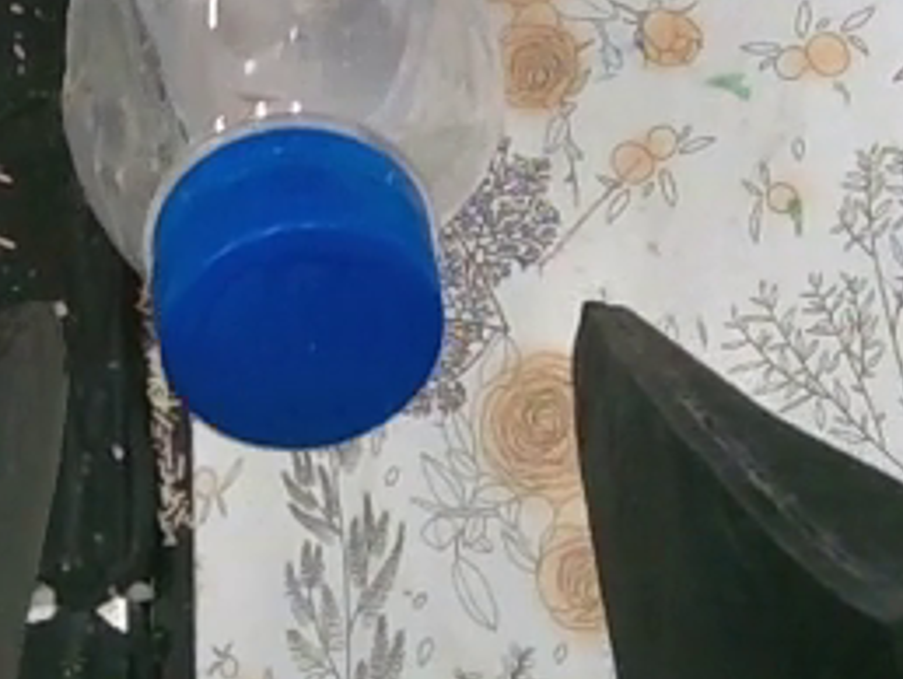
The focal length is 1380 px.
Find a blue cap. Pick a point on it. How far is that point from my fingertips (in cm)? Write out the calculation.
Where the fingertips would meet: pixel (317, 336), depth ≈ 14.9 cm
Blue cap: pixel (299, 292), depth ≈ 13.4 cm
Forward = object depth - fingertip depth = 13.4 - 14.9 = -1.5 cm
Right of the fingertips ≈ -0.2 cm
Down from the fingertips ≈ -0.6 cm
Distance = √(forward² + right² + down²) = √((-1.5)² + (-0.2)² + (-0.6)²) = 1.6 cm
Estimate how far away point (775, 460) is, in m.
0.10
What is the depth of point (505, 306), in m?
0.39
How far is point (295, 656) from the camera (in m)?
0.38
